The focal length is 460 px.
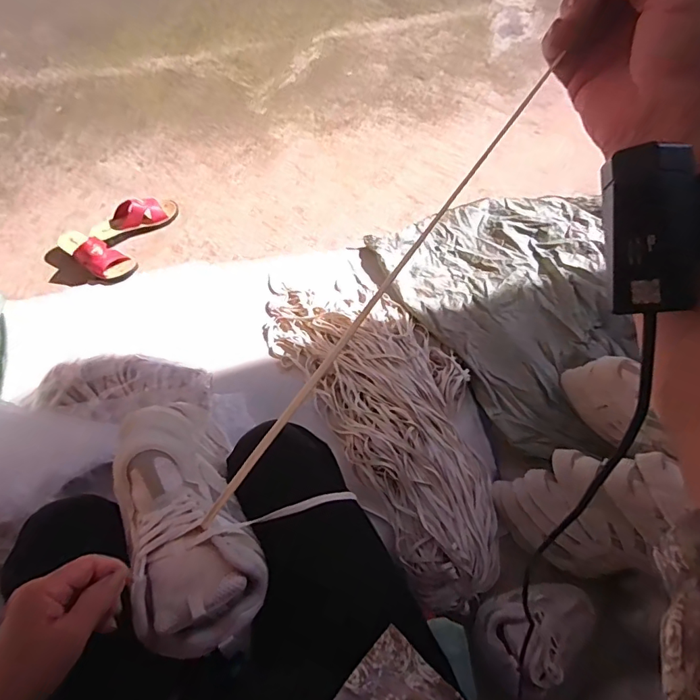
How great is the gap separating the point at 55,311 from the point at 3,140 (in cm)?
74.9

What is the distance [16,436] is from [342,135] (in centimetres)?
124.7

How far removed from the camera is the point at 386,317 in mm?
1102

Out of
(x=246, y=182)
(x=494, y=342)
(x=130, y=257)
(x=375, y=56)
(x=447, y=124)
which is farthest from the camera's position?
(x=375, y=56)

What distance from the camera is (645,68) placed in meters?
0.224

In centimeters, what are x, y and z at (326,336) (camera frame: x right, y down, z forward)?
(-5.4, -3.1, 105.8)

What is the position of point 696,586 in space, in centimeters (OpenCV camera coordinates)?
(15.1, 10.3, 19.8)

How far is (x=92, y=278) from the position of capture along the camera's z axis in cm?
114.1

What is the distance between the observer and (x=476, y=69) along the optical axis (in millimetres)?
1735

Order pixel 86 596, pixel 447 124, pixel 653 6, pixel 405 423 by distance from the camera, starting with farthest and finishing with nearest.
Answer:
pixel 447 124 > pixel 405 423 > pixel 86 596 > pixel 653 6

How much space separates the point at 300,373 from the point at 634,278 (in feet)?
2.829

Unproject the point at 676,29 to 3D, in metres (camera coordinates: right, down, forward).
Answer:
(0.151, -0.148, 0.211)

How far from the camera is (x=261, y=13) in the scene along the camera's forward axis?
1.897 m

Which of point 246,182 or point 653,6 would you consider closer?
point 653,6

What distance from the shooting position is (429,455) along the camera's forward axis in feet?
2.914

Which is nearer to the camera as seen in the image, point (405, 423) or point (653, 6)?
point (653, 6)

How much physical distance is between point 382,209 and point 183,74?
0.975 meters

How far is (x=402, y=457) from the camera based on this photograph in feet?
2.882

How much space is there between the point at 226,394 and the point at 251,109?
1.080 meters

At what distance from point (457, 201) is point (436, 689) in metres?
1.205

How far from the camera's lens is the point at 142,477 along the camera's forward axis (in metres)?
0.457

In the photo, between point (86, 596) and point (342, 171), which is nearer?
point (86, 596)

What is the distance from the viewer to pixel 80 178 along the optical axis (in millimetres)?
1347
